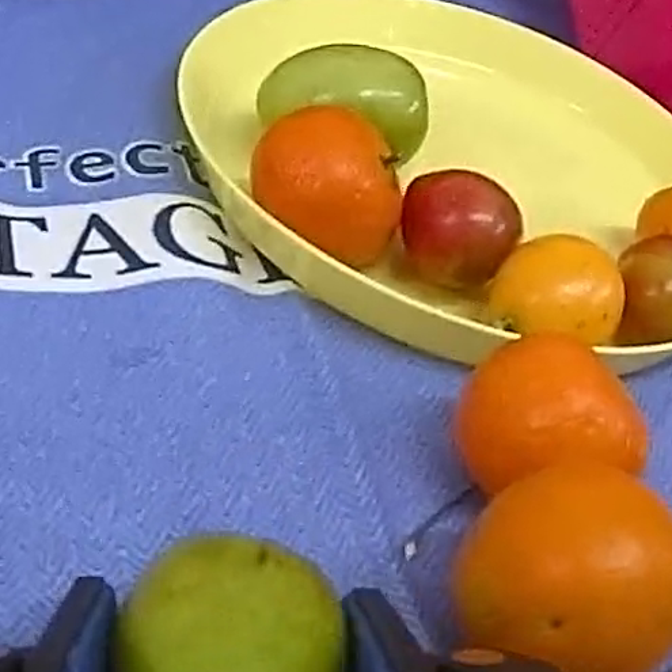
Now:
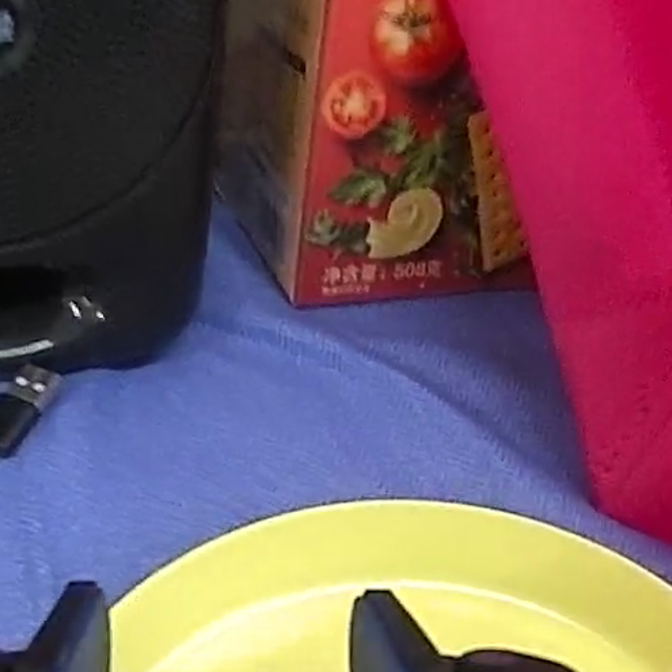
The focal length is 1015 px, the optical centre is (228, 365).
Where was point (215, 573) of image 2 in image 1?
[325, 9]
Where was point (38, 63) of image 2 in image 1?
out of view
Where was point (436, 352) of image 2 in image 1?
out of view
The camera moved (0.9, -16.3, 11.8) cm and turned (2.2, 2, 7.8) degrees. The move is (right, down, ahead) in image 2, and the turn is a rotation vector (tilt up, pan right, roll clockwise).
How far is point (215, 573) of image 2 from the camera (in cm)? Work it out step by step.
In image 1: (325, 9)
Lens distortion: too large to triangulate
Depth ~ 22.8 cm
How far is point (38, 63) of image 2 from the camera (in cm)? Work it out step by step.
In image 1: out of view, so can't triangulate
Depth ~ 23.5 cm
